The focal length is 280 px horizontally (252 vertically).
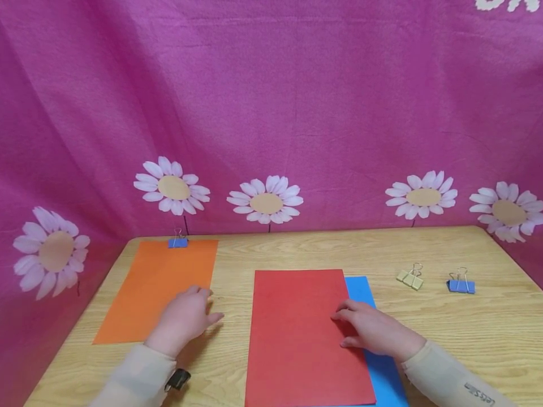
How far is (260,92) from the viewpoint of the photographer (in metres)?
0.547

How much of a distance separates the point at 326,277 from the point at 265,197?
25.2 centimetres

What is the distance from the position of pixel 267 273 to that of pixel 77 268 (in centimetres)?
38.5

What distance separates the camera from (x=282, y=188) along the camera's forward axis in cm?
66.2

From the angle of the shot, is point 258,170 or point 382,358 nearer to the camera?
point 382,358

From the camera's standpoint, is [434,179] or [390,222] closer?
[434,179]

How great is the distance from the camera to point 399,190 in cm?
70.6

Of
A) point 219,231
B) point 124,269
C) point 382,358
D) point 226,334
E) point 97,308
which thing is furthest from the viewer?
point 219,231

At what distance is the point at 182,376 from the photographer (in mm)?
445

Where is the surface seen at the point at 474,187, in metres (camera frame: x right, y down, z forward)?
(0.505, -0.044, 0.691)

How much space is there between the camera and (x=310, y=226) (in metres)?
0.784

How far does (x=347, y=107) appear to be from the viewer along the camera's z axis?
1.867 ft

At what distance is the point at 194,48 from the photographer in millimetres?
477

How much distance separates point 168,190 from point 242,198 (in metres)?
0.187

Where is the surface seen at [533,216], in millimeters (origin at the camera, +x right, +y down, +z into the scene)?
(573, 31, 602)

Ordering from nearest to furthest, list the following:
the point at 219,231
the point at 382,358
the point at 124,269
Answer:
1. the point at 382,358
2. the point at 124,269
3. the point at 219,231

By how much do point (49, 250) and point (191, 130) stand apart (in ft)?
1.069

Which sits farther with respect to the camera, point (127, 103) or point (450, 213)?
point (450, 213)

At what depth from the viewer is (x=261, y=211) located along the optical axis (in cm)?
71.9

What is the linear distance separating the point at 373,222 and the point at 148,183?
23.37 inches

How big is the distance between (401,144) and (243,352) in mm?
556

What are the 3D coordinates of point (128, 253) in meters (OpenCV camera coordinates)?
(-0.375, 0.146, 0.756)

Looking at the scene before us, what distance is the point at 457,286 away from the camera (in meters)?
0.601
